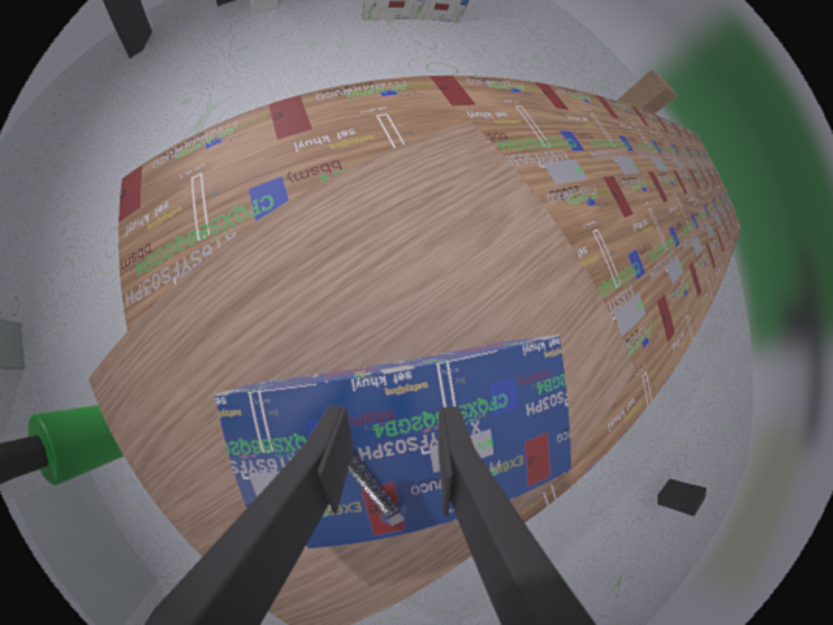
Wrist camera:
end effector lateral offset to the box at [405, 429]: Right by 0.1 in.
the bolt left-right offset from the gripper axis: Left by 0.5 in.
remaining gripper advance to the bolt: 0.2 in.
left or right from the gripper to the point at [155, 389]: Left.
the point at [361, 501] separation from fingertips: 2.5 in.
